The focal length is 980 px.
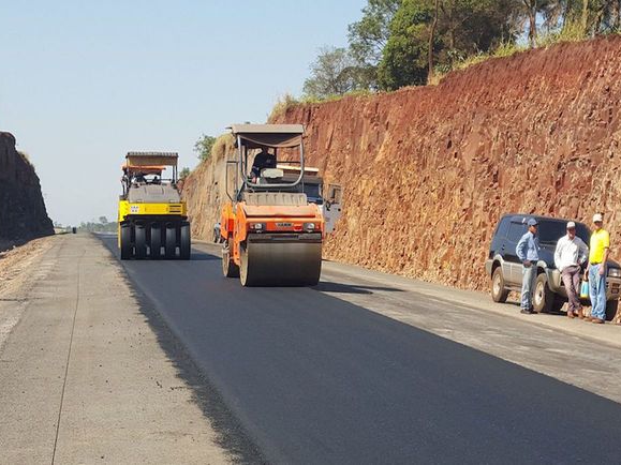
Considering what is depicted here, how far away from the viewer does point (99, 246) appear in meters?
49.2

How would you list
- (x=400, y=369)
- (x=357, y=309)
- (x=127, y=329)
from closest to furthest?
1. (x=400, y=369)
2. (x=127, y=329)
3. (x=357, y=309)

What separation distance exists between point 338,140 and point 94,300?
103 ft

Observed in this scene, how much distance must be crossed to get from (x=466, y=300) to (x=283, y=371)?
12399 mm

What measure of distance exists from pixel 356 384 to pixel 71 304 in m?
10.1

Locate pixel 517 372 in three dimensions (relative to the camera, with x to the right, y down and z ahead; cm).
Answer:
(257, 174, 1211)

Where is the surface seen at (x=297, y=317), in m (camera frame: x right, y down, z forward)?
(-0.23, 1.50, 17.16)

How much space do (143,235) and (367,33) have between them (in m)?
36.7

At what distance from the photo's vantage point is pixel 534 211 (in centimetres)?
2780

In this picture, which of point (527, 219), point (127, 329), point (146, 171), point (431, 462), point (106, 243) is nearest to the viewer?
point (431, 462)

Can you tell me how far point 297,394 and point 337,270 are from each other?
75.1 ft

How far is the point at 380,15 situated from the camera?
220 ft

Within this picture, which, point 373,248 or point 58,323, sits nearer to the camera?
point 58,323

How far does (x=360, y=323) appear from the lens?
54.5 feet

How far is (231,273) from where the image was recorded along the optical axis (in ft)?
84.4

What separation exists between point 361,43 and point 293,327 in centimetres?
5458

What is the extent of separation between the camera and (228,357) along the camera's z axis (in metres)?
12.8

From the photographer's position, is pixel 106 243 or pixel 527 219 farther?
pixel 106 243

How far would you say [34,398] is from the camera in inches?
405

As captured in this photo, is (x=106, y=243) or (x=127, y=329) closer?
(x=127, y=329)

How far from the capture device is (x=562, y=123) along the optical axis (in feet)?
91.7

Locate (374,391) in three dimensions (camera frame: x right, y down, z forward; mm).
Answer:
(703, 1741, 10670)

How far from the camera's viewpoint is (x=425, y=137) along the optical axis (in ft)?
128
